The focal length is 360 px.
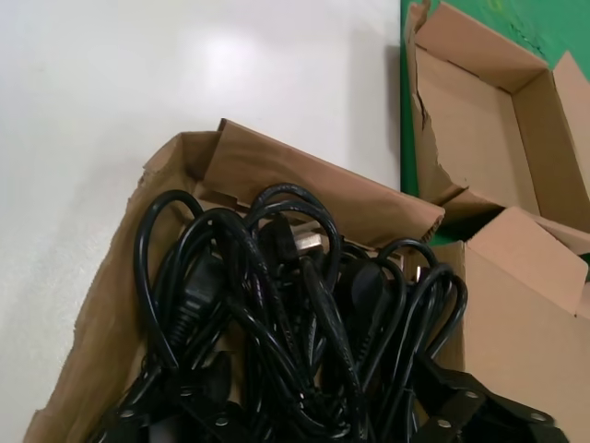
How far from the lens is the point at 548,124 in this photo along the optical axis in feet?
1.390

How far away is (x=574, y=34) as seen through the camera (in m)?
0.660

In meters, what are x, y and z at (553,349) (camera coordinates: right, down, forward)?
(0.223, 0.109, 0.310)

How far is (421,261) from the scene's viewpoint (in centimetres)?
27.3

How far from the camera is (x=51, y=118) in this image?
0.240 metres

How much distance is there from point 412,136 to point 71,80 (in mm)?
285

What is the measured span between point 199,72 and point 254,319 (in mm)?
233

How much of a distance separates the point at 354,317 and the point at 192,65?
242mm

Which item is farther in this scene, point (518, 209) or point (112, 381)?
point (518, 209)

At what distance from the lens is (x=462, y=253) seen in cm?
28.0

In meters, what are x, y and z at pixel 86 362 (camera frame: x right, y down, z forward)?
(-0.094, 0.062, 0.159)

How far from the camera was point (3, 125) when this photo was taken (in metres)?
0.226

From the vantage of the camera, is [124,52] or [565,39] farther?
[565,39]

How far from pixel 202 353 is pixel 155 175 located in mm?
102

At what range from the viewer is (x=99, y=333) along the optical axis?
16.7cm

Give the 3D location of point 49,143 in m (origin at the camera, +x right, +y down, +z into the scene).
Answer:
(-0.161, -0.052, 0.233)

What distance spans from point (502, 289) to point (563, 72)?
339mm

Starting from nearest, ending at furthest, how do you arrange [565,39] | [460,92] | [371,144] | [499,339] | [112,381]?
[112,381] < [499,339] < [371,144] < [460,92] < [565,39]

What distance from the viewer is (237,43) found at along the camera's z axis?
1.092 ft

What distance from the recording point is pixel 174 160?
0.217 metres

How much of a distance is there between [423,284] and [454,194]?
0.319 feet

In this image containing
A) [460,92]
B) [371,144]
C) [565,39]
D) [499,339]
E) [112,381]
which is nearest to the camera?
[112,381]

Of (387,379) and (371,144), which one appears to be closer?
(387,379)
